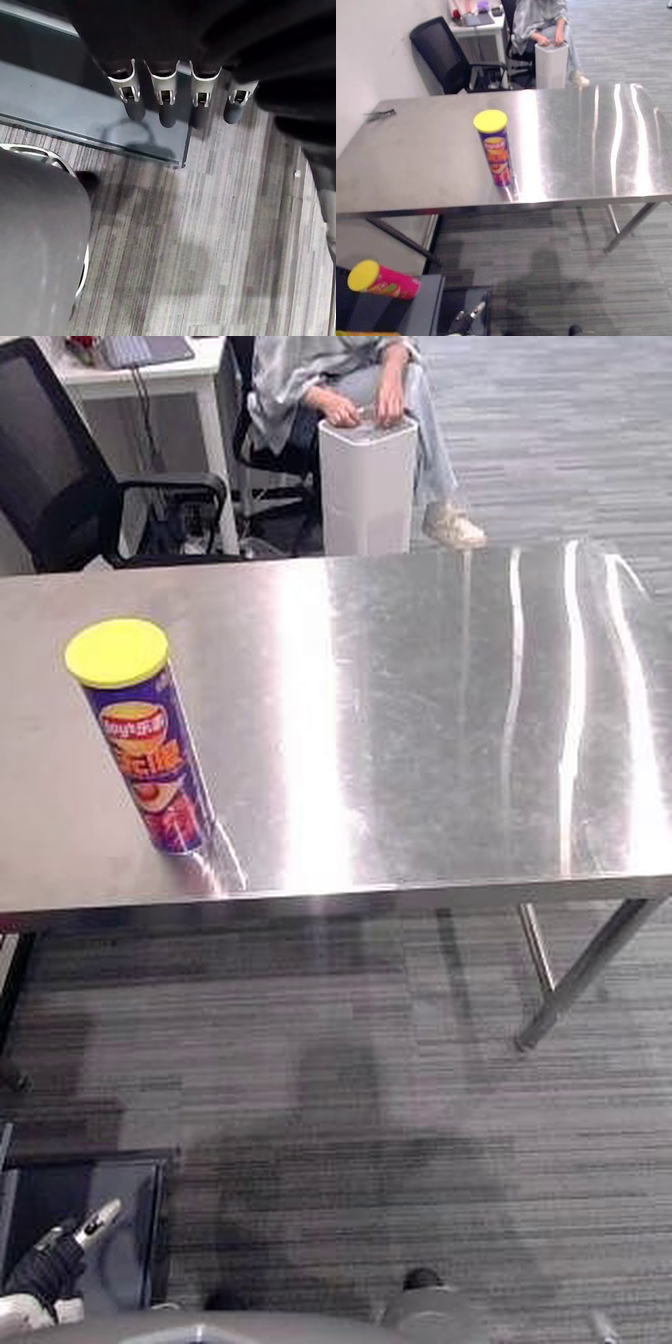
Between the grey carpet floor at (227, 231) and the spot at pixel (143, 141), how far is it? 386 millimetres
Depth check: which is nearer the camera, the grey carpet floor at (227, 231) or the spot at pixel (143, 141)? the spot at pixel (143, 141)
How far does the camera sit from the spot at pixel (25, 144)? 539 millimetres
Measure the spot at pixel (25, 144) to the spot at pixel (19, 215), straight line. 464 millimetres
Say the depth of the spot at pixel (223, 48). 65 millimetres
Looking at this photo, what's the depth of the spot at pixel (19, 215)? 147 millimetres
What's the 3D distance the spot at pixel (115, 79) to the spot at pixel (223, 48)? 76 millimetres
